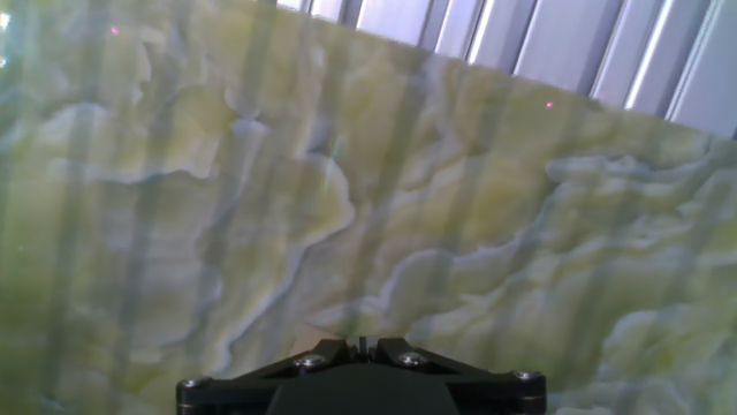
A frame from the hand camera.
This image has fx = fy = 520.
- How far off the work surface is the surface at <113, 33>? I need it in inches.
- Its height is 0.0 inches.
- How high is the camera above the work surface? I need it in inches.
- The camera is at 10.4 inches.
